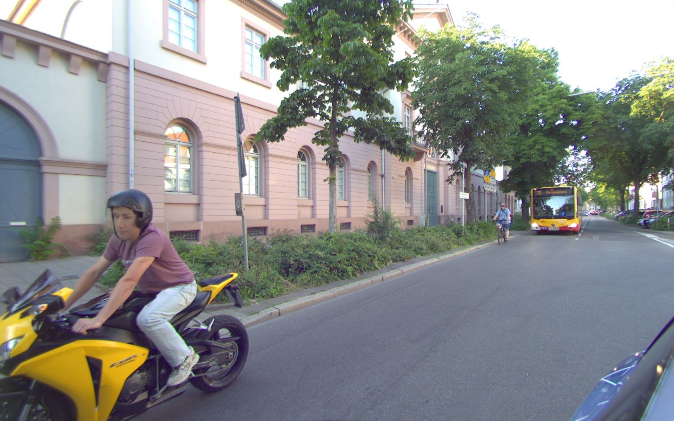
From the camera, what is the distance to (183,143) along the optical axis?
11.9 m

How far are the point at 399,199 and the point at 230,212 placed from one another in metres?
12.8

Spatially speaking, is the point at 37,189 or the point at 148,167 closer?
the point at 37,189

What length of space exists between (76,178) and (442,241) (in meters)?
11.6

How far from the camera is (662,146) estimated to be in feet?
92.1

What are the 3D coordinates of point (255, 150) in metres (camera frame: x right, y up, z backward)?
(-3.32, 2.30, -14.94)

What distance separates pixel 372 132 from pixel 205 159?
6.41 m

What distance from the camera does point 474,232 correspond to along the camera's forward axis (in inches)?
665

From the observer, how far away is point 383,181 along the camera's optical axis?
2218 cm

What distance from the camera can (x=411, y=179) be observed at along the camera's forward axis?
24741 mm

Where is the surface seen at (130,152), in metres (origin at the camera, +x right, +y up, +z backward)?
(-5.85, 1.49, -10.07)

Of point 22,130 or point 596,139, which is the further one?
point 596,139

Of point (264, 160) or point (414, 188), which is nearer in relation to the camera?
point (264, 160)

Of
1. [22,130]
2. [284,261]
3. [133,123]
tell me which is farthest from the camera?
[133,123]

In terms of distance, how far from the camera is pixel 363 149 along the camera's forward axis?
20365mm

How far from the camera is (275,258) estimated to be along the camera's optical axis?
23.7ft

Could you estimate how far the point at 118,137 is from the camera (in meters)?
9.92

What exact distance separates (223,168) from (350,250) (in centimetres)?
669

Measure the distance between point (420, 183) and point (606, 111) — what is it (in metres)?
15.3

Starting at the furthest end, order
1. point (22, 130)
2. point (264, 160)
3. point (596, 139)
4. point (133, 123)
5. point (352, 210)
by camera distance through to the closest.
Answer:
point (596, 139) > point (352, 210) > point (264, 160) > point (133, 123) > point (22, 130)

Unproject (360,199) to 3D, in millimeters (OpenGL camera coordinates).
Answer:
(1615, 378, -20082)

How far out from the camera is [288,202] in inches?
605

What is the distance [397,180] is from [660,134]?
17943mm
